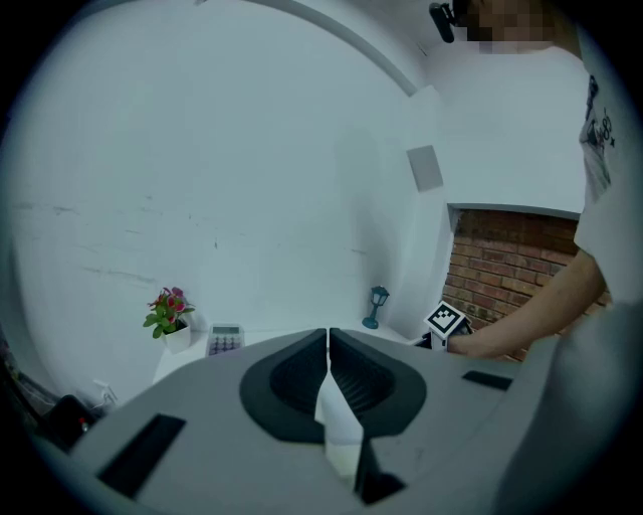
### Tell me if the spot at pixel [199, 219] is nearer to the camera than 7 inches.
Nope

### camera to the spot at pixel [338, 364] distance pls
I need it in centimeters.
9.2 centimeters

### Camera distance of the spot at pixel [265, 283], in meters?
0.423 meters

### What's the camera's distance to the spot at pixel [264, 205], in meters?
0.387 meters

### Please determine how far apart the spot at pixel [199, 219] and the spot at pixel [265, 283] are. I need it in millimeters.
247 millimeters

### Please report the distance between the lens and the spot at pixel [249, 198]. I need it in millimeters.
364 millimeters

